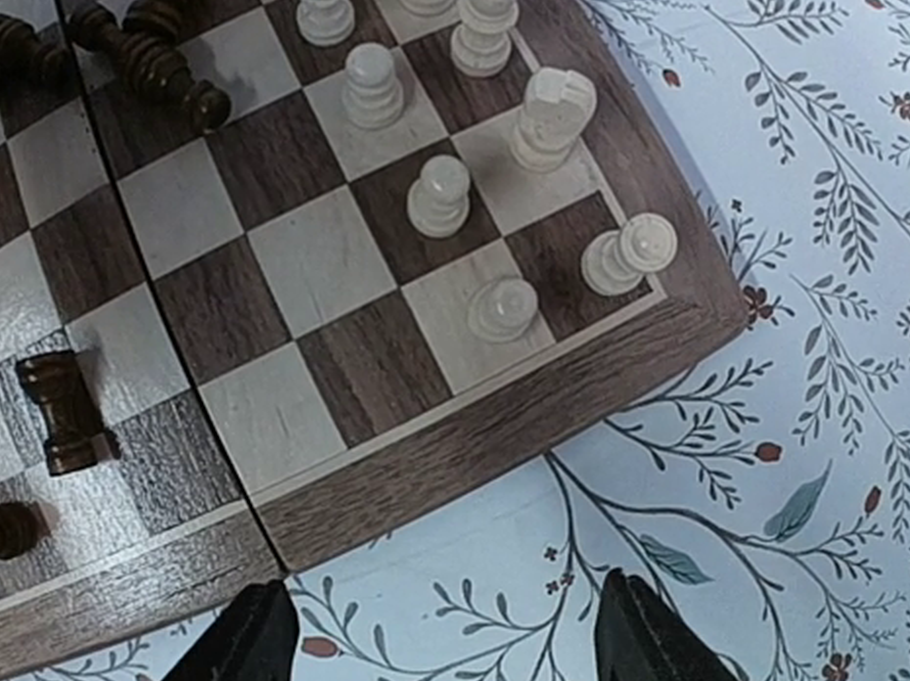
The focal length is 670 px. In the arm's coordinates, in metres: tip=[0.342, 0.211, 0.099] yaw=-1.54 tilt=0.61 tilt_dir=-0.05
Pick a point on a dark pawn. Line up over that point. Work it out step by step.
Dark pawn: at (6, 531)
Where the gripper would land: (428, 525)
Error right in the image: about -0.113 m
Error up in the image: about -0.006 m
Image right, in the arm's axes = (cos(yaw), sin(yaw)) = (cos(-1.54), sin(-1.54)) = (0.031, -1.000)
Image up, in the arm's axes = (-sin(yaw), cos(yaw)) = (1.000, 0.031)
Move = error right * image right + error up * image up = -0.113 * (0.031, -1.000) + (-0.006) * (1.000, 0.031) = (-0.010, 0.113) m
New position = tip + move = (0.342, 0.211) + (-0.010, 0.113) = (0.332, 0.324) m
Length of the move = sqrt((-0.010)^2 + 0.113^2) = 0.113 m
Already lined up (within 0.02 m)? 0.113 >= 0.02, so no
